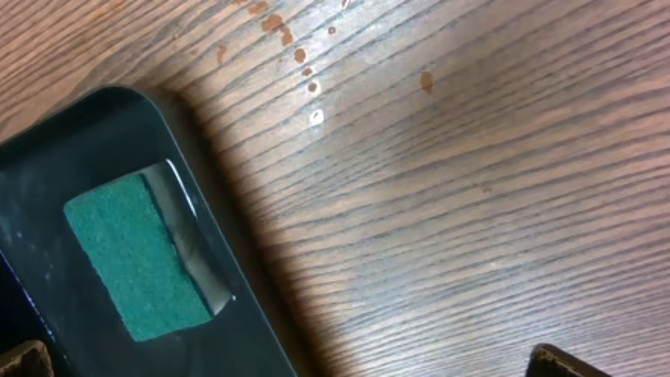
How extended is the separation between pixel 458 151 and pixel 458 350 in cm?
11.6

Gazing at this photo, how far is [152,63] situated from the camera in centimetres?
25.7

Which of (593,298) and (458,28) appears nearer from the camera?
(458,28)

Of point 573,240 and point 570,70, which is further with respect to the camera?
point 573,240

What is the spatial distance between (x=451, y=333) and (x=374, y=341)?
4.4 cm

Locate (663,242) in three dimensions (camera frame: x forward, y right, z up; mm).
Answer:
(251, 157, -26)

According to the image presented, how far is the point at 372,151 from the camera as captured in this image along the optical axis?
25.7cm

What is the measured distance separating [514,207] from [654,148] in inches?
2.55

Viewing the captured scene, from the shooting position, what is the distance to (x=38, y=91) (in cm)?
27.2

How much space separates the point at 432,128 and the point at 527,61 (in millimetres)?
51

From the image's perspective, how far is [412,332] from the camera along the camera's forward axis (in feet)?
0.940

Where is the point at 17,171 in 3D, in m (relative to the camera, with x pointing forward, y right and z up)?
(0.288, -0.198, 0.011)

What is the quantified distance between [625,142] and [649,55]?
39mm

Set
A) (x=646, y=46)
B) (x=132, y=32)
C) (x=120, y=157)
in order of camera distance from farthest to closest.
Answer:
1. (x=120, y=157)
2. (x=132, y=32)
3. (x=646, y=46)

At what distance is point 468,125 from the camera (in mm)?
246

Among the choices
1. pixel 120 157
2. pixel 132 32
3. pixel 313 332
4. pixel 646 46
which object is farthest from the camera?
pixel 313 332

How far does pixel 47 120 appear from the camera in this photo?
0.756 feet

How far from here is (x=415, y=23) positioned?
23.5cm

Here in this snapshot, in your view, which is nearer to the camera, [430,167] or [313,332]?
[430,167]

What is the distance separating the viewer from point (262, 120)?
10.21 inches

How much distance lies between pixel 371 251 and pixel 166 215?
0.370ft

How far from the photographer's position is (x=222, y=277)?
0.283m

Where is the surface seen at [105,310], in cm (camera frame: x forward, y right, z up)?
(31.2, -15.2, -8.1)
